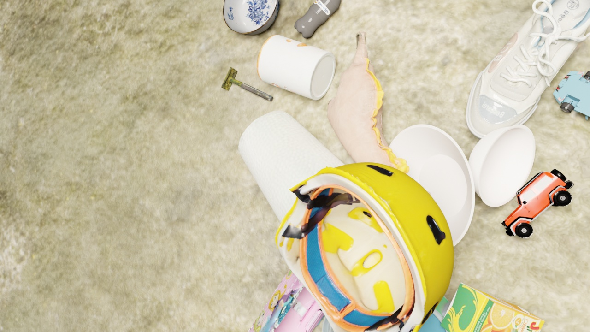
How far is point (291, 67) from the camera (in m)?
0.660
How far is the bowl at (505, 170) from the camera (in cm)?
55.7
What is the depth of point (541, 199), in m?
0.521
